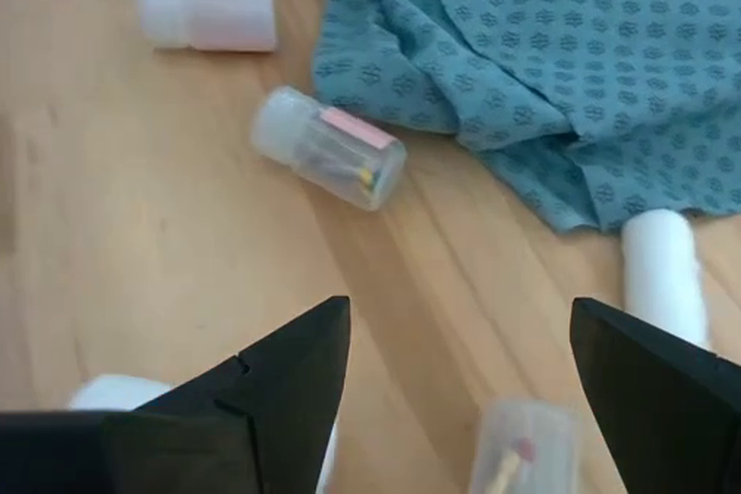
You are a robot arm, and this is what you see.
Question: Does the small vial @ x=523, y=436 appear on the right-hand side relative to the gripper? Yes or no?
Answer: Yes.

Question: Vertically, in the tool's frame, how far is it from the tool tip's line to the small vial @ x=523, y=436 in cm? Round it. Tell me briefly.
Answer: Shift 6cm down to line up.

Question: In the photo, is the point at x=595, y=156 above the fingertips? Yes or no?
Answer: Yes.

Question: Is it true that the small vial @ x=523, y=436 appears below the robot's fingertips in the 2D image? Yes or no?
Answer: Yes.

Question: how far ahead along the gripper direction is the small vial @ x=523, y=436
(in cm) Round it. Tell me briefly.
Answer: The small vial @ x=523, y=436 is 3cm ahead.

